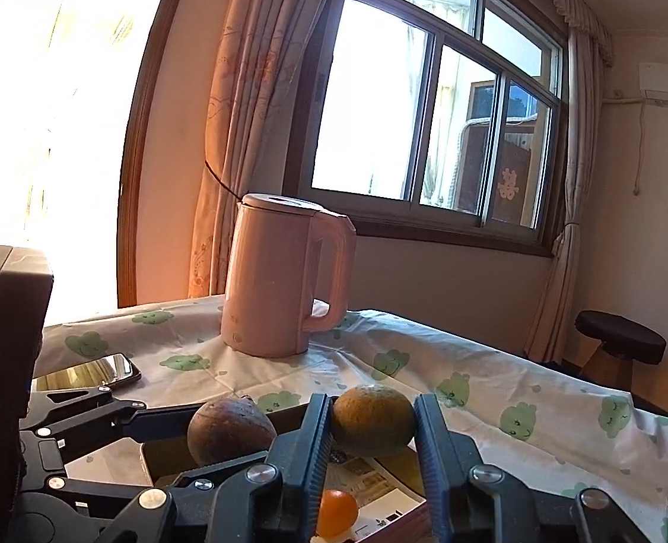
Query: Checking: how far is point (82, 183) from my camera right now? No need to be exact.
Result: approx. 940 millimetres
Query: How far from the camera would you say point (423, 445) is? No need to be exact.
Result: approx. 89 millimetres
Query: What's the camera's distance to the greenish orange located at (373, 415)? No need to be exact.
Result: approx. 101 millimetres
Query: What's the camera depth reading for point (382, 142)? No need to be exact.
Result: approx. 1484 millimetres
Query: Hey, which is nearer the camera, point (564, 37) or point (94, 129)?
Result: point (94, 129)
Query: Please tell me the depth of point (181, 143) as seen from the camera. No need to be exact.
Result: approx. 1016 millimetres
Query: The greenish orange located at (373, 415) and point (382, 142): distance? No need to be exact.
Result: approx. 1517 millimetres
